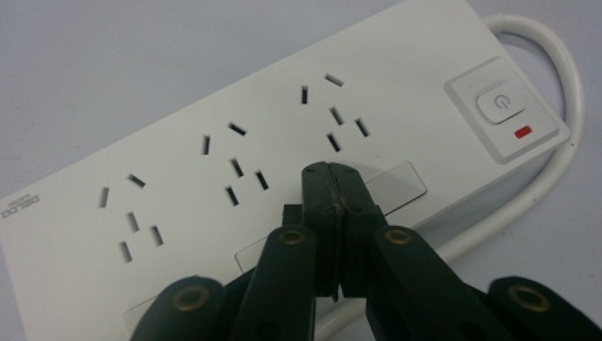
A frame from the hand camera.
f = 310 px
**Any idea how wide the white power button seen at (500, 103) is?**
1.3 cm

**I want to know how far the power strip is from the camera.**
12.3 cm

